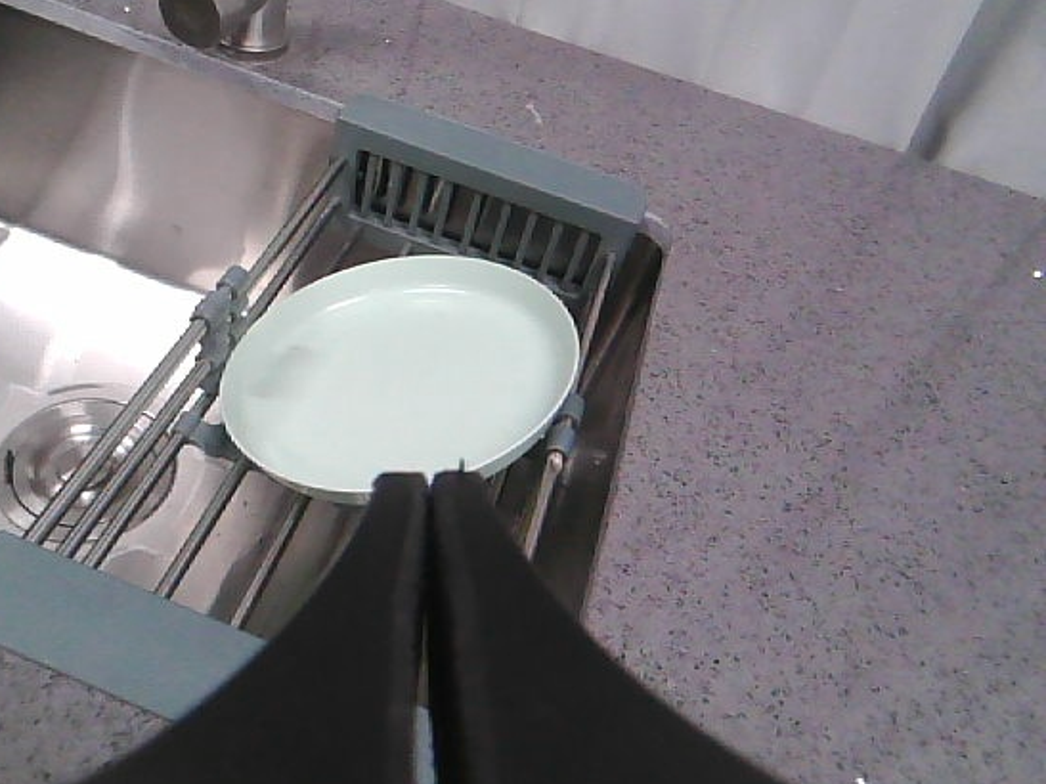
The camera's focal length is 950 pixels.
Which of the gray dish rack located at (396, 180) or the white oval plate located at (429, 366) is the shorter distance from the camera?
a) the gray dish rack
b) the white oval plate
b

